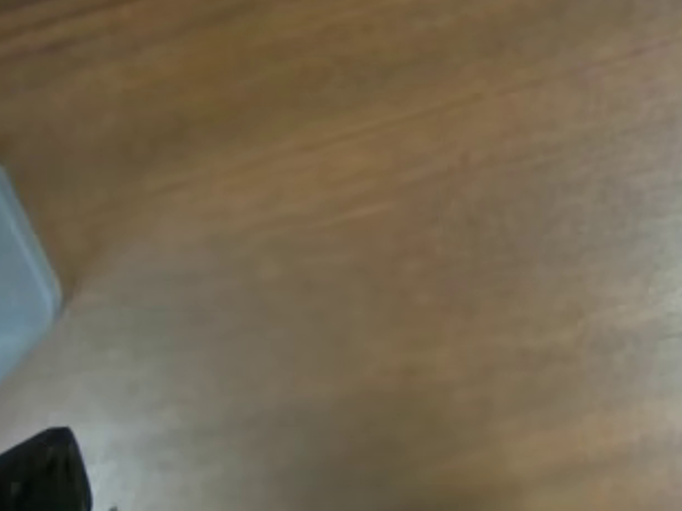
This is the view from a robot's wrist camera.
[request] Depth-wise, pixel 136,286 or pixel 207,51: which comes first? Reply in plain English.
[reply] Pixel 207,51 is in front.
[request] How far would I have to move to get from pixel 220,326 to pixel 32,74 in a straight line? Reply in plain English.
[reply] They're about 13.0 cm apart.
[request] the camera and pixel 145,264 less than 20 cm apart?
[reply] Nope.
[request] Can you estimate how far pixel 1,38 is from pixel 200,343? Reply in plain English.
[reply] I get 15.0 cm.
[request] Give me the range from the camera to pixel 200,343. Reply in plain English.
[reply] 33.5 cm, roughly.
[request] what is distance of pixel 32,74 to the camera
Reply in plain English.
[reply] Somewhere near 30.2 cm.
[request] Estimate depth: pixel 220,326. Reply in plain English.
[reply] 33.1 cm or so.
